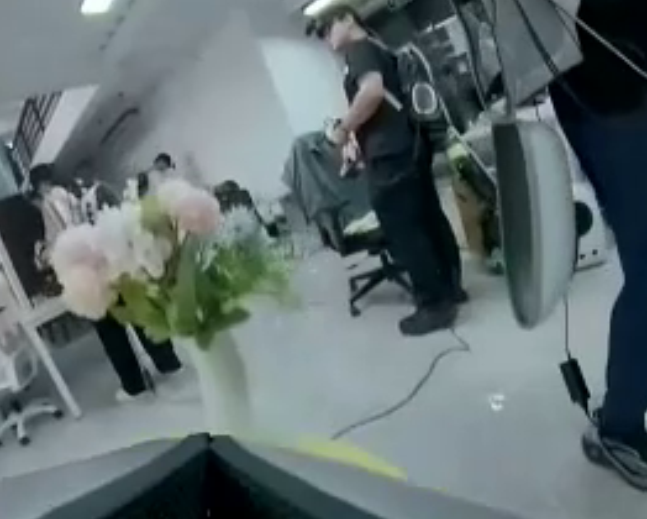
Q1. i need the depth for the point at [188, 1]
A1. 299.1 centimeters from the camera.

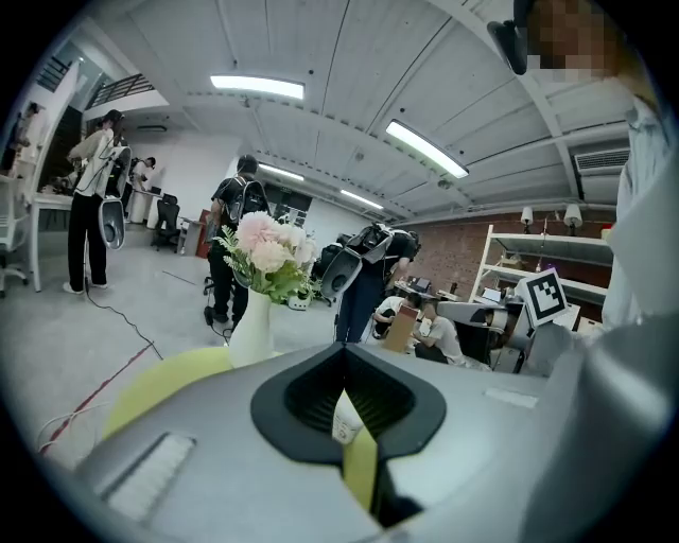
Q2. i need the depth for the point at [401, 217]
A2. 485.8 centimeters from the camera.

